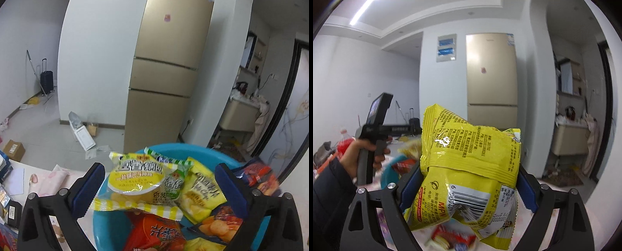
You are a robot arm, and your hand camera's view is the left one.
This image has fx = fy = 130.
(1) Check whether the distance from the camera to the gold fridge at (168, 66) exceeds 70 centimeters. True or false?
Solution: True
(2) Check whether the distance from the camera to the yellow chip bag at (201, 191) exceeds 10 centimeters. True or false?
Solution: True
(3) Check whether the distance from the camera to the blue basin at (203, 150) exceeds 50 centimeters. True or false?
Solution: False
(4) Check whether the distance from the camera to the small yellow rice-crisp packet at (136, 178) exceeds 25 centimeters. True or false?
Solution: False
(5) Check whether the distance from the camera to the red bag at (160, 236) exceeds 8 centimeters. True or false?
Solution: True
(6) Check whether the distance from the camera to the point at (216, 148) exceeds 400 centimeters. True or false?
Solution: False
